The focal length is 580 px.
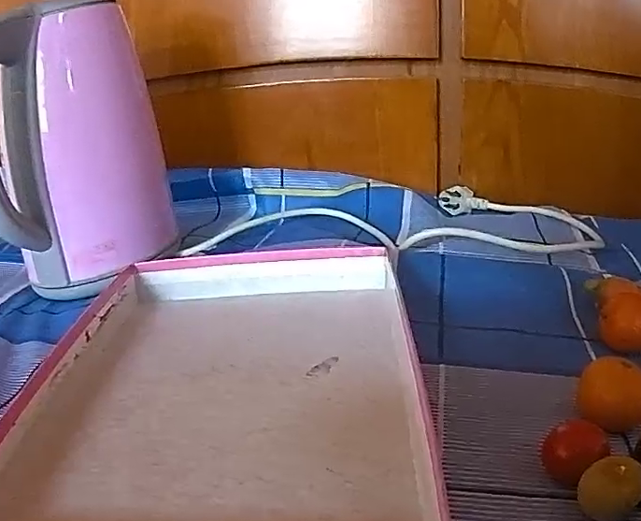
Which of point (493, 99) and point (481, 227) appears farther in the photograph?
point (493, 99)

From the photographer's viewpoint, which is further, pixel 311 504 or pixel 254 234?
pixel 254 234

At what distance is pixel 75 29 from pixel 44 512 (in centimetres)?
34.4

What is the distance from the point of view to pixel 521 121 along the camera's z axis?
56.8 centimetres

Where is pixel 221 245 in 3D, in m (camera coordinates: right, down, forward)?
(-0.088, -0.015, 0.511)

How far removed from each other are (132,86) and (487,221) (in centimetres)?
33.5

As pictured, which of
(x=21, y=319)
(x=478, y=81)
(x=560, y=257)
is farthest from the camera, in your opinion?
(x=478, y=81)

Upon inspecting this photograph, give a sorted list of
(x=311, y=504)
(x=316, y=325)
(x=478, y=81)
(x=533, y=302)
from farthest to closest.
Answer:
1. (x=478, y=81)
2. (x=533, y=302)
3. (x=316, y=325)
4. (x=311, y=504)

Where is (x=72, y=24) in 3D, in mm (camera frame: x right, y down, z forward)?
(-189, -189, 387)

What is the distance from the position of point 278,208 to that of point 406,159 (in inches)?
5.64

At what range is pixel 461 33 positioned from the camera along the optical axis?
549 millimetres

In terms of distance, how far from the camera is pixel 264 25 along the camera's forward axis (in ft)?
1.882

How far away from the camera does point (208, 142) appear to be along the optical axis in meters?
0.627

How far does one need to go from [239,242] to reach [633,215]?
0.424m

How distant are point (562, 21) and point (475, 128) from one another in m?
0.153

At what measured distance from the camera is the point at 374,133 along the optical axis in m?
0.598

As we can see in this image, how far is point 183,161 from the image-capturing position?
25.16 inches

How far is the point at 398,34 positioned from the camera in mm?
559

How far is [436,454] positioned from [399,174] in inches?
17.84

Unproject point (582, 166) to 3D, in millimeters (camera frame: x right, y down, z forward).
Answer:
(275, -113, 569)

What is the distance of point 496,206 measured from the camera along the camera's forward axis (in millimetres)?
566

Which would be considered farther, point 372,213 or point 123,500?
point 372,213

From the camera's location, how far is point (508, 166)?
0.586m
